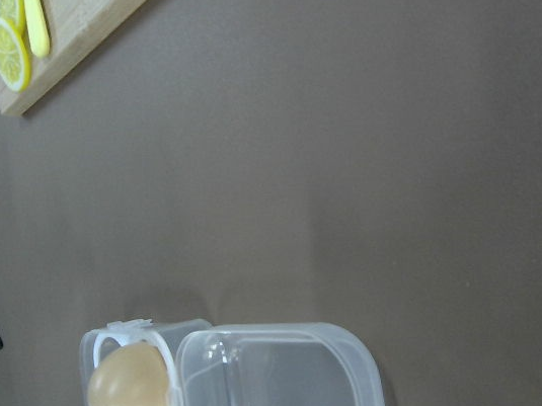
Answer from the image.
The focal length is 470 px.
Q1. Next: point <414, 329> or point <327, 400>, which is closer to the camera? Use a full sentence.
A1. Comparing how far point <414, 329> and point <327, 400> are from the camera, the nearer is point <414, 329>.

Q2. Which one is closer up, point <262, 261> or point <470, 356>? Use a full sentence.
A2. Between point <262, 261> and point <470, 356>, the one that comes first in depth is point <470, 356>.

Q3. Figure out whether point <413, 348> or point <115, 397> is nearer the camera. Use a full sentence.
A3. Depth-wise, of point <115, 397> and point <413, 348>, the nearer is point <413, 348>.

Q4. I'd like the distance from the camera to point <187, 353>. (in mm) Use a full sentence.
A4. Point <187, 353> sits 221 millimeters from the camera.

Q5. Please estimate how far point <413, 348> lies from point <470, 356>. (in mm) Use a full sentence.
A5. The real-world distance between point <413, 348> and point <470, 356> is approximately 21 millimeters.

